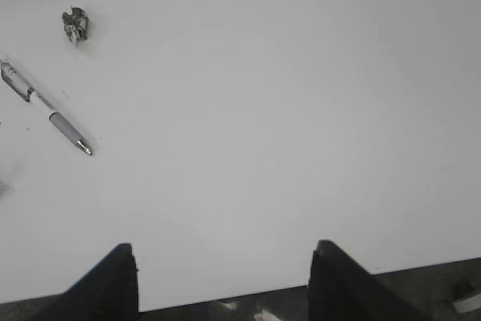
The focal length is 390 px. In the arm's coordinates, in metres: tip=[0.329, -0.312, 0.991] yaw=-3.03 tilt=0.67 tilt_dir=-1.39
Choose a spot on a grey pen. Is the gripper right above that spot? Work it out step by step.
Grey pen: pixel (11, 76)
Going straight down, the gripper lands at: (231, 263)
Error right in the image ≈ -0.214 m
Error up in the image ≈ 0.184 m
Image right, in the arm's axes = (cos(yaw), sin(yaw)) = (cos(-3.03), sin(-3.03)) = (-0.994, -0.111)
Image up, in the arm's axes = (-sin(yaw), cos(yaw)) = (0.111, -0.994)
Move = error right × image right + error up × image up = -0.214 × (-0.994, -0.111) + 0.184 × (0.111, -0.994) = (0.233, -0.159) m
Target = tip + move = (0.329, -0.312) + (0.233, -0.159) = (0.562, -0.471) m
Length of the move = √(0.233² + (-0.159)²) = 0.282 m
Lined up (within 0.02 m)? 0.282 ≥ 0.02, so no
